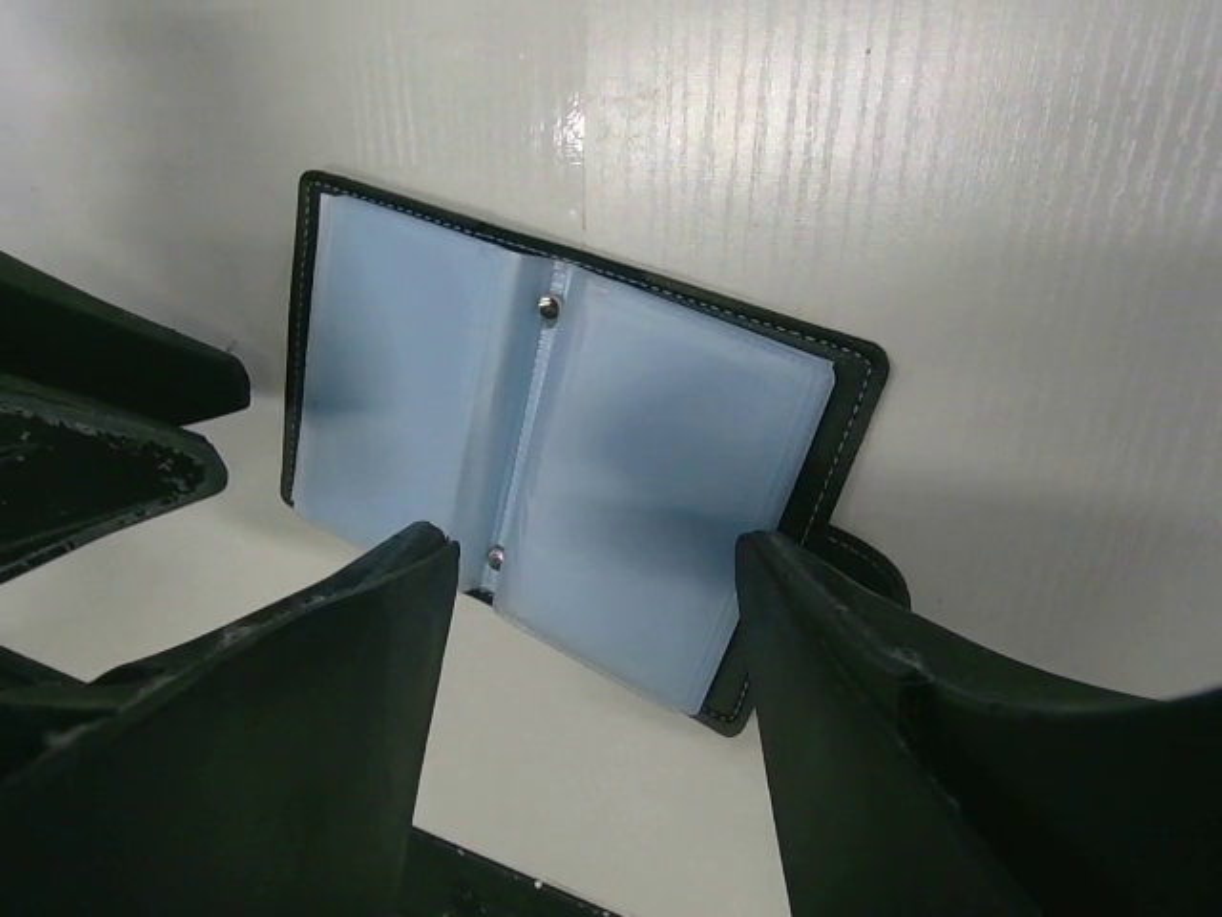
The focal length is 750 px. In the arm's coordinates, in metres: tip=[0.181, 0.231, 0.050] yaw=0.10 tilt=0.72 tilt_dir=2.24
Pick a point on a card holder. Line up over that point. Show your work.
Card holder: at (592, 419)
Spot straight below the gripper: (660, 492)
Offset right in the image ≈ -0.019 m
Offset up in the image ≈ 0.016 m
Image right, in the arm's axes = (cos(yaw), sin(yaw)) = (cos(0.10), sin(0.10)) = (0.995, 0.100)
Image up, in the arm's axes = (-sin(yaw), cos(yaw)) = (-0.100, 0.995)
Move = offset right · image right + offset up · image up = -0.019 · (0.995, 0.100) + 0.016 · (-0.100, 0.995) = (-0.021, 0.014) m
New position = tip + move = (0.181, 0.231) + (-0.021, 0.014) = (0.160, 0.245) m
Distance to move = √((-0.021)² + 0.014²) = 0.025 m
Lined up already (within 0.02 m)? 0.025 ≥ 0.02, so no
